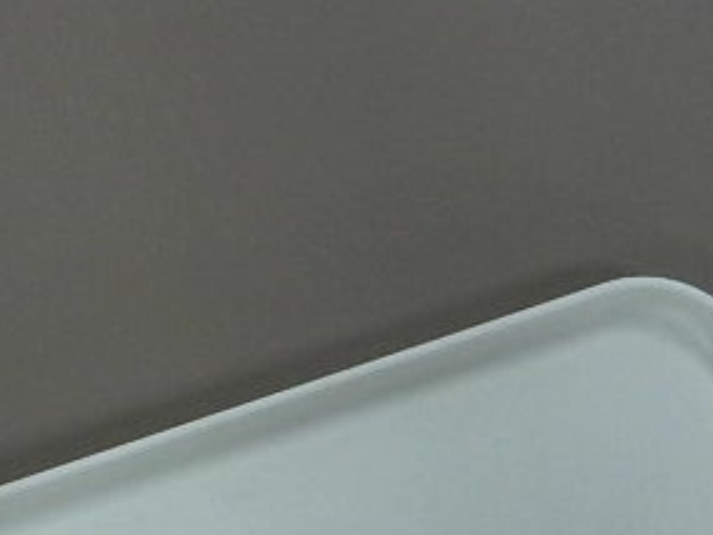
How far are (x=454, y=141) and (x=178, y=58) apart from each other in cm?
8.4

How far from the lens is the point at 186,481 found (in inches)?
12.56

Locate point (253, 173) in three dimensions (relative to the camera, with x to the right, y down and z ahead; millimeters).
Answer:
(-30, -27, 334)

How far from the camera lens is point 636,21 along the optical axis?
34.8 cm

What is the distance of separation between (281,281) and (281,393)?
0.109 feet

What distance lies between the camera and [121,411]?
0.32 m

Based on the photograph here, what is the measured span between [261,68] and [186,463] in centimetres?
11.5

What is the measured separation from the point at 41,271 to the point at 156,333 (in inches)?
1.47

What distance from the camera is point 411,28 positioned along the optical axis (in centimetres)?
34.3

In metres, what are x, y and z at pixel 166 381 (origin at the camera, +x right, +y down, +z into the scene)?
(-0.053, 0.032, 0.324)

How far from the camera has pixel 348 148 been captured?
0.34 m

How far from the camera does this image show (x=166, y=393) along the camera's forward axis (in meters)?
0.32

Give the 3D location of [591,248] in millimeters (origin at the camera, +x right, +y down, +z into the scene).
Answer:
(67, -5, 337)

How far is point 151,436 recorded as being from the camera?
12.67 inches

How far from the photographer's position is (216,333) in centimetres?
32.7

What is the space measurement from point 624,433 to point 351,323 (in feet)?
0.27

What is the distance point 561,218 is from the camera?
0.34m

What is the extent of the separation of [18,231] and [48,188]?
15mm
